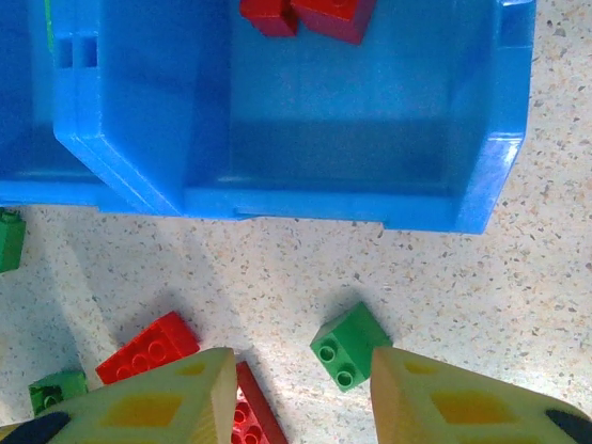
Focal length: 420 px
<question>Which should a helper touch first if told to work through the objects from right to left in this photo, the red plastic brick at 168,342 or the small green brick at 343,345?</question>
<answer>the small green brick</answer>
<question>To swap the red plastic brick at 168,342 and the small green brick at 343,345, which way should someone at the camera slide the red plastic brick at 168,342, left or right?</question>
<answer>right</answer>
